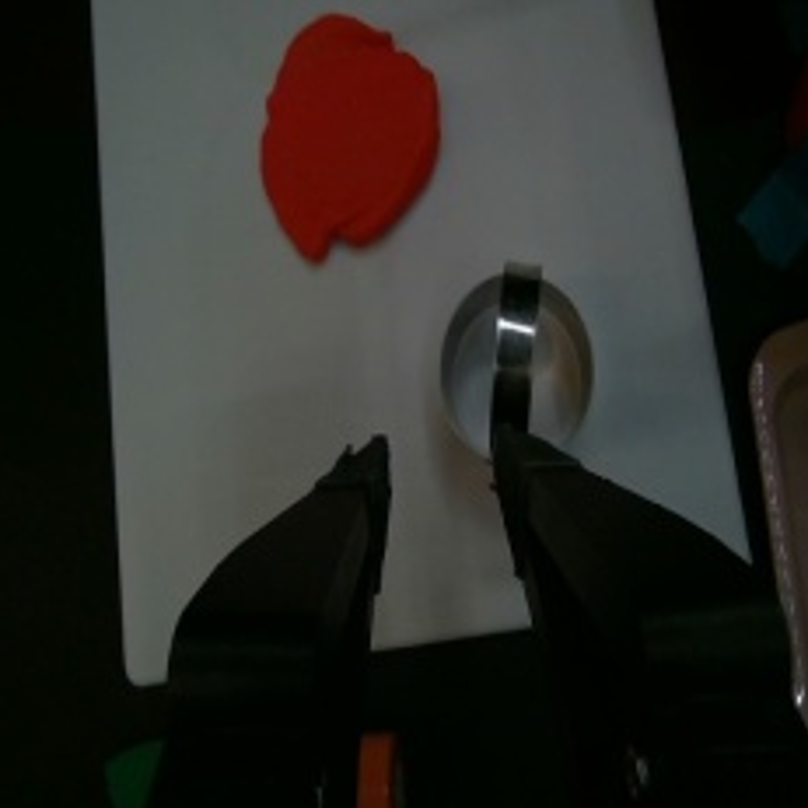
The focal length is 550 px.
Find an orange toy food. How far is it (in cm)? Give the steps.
Position in the image: (351, 134)
Edge pixels: (269, 114), (429, 177)
Apparent size = √((429 − 269)² + (177 − 114)²) = 172 px
Physical size ≈ 7.6 cm
Depth = focal length × physical size / apparent size = 550 × 7.6 / 172 = 24.3 cm
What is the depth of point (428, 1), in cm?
23.8
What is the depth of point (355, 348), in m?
0.231
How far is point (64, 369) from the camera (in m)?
0.260
